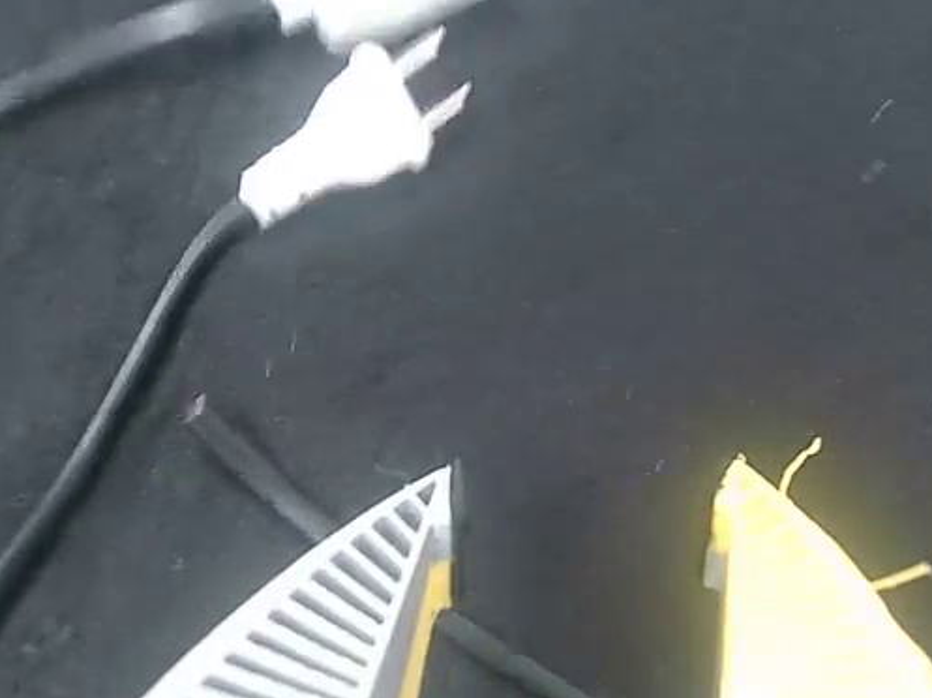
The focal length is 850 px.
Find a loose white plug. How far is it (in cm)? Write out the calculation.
Position in the image: (344, 122)
Opposite edges: (319, 97), (401, 171)
Span in the image = sqrt((401 - 319)^2 + (171 - 97)^2) = 110 px
Physical span: about 2.2 cm
Depth = focal length * physical span / span in the image = 850 * 2.2 / 110 = 17.0 cm
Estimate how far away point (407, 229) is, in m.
0.19
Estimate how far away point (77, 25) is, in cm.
18.4
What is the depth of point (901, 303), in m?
0.22
